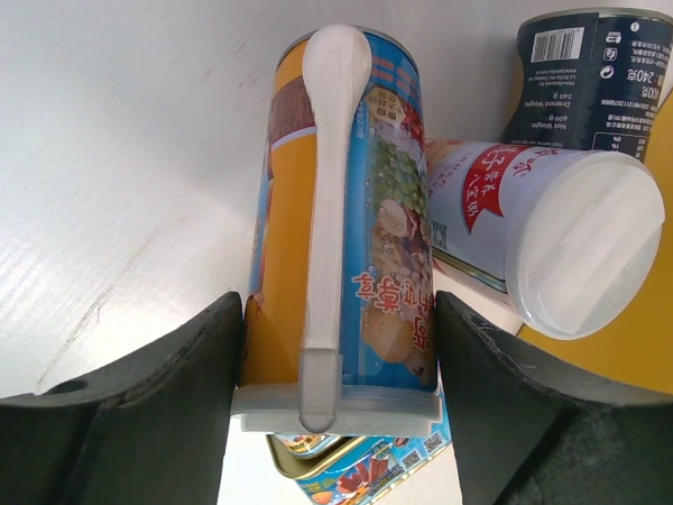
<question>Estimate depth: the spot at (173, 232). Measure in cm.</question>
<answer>Around 21 cm</answer>
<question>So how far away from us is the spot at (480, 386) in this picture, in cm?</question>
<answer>Around 10 cm</answer>
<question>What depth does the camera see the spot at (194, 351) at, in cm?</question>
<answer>Around 10 cm</answer>
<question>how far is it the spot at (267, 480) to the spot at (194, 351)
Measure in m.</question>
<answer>Around 0.22 m</answer>
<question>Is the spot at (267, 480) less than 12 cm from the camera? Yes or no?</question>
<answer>No</answer>
